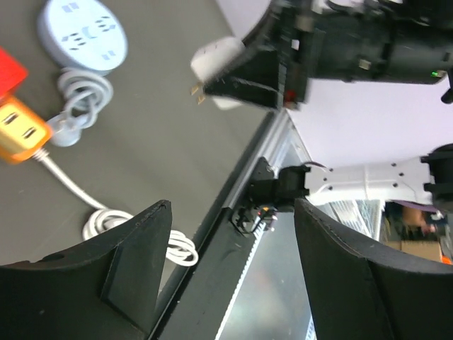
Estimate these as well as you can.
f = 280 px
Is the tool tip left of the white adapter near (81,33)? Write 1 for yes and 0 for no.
0

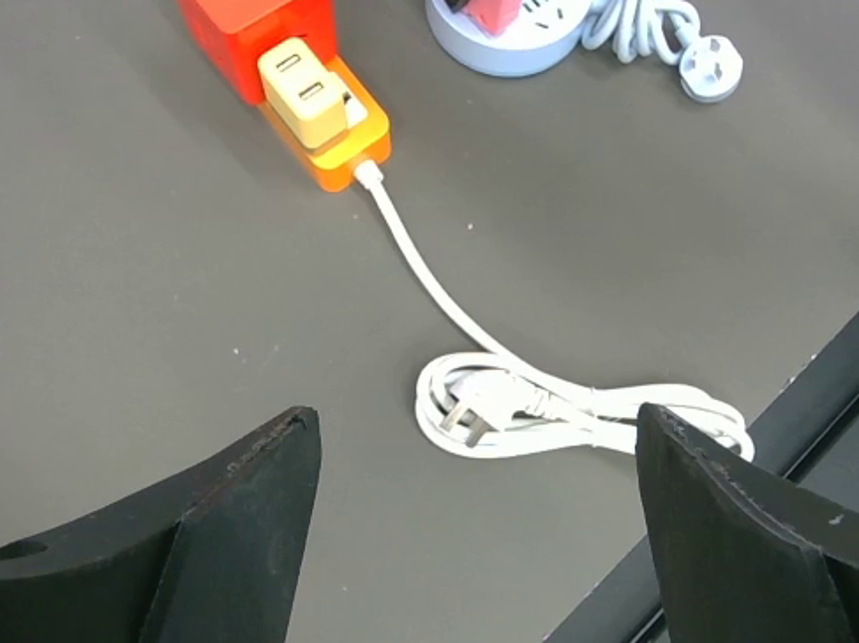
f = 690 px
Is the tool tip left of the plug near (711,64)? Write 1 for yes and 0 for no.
1

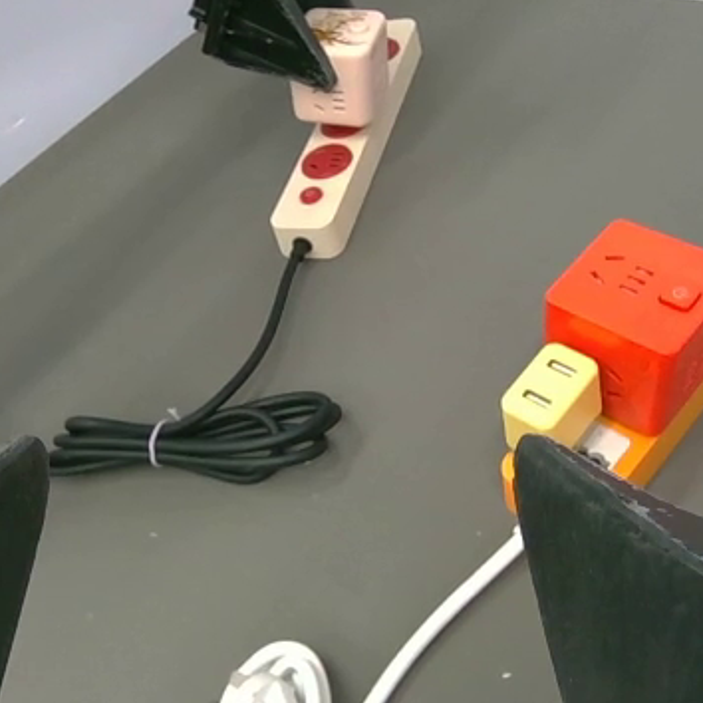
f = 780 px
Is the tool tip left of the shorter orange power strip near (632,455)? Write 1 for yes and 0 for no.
1

